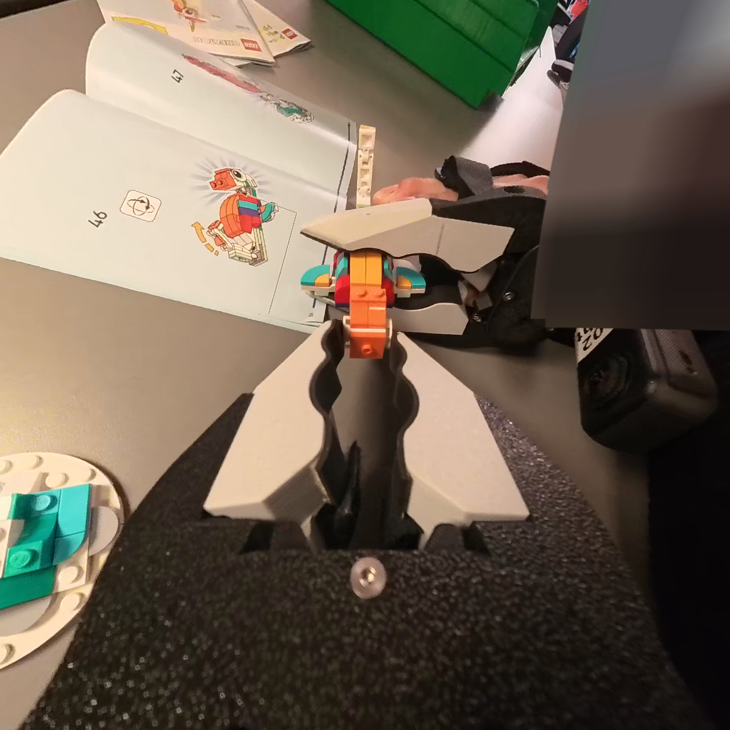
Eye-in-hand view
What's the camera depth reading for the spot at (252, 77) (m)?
0.259
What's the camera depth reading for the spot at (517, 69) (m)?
0.367
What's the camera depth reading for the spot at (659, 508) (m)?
0.205
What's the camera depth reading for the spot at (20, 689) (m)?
0.092
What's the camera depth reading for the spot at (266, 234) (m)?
0.190
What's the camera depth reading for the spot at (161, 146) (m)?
0.187
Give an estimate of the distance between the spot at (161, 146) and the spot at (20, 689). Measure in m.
0.250
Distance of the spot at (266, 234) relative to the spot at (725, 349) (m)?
0.282
